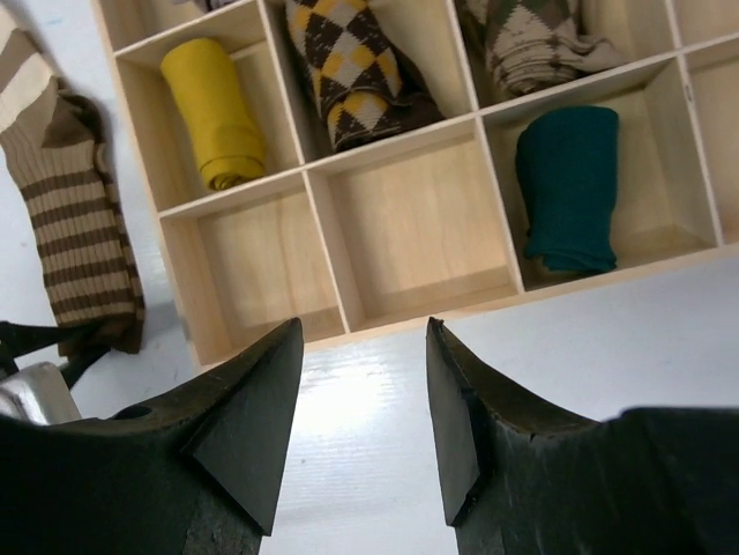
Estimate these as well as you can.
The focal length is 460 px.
Would someone who claims the teal fabric at (568, 149) lies right of the image centre be mistaken? Answer: no
Seen from the camera, to align the gripper with the half-rolled brown-and-cream striped cloth sock at (52, 143), should I move the gripper right or left? Answer: left
If the teal fabric at (568, 149) must end up exactly halfway across the photo, which way does it travel, right or left? Answer: left
In an image editor, if I drag the gripper horizontally until it overlaps the half-rolled brown-and-cream striped cloth sock at (52, 143), which direction, left or right, do I drag? Answer: left
